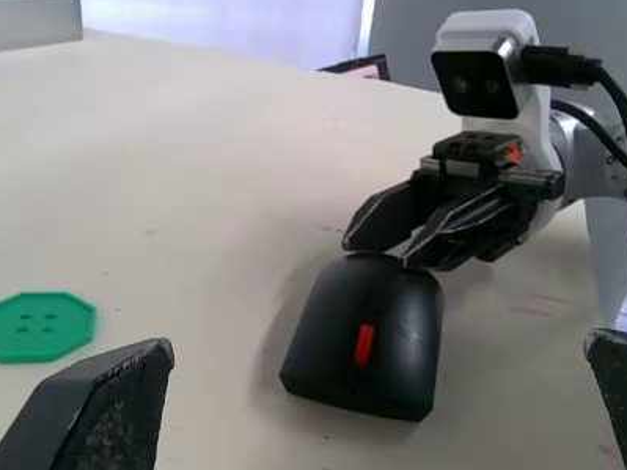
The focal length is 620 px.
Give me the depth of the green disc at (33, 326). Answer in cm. Maybe 25.6 cm.
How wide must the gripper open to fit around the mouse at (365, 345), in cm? roughly 6.0 cm
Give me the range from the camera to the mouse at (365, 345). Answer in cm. Roughly 24.2 cm from the viewpoint.
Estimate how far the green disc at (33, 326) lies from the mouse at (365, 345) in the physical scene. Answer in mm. They're about 138 mm apart.
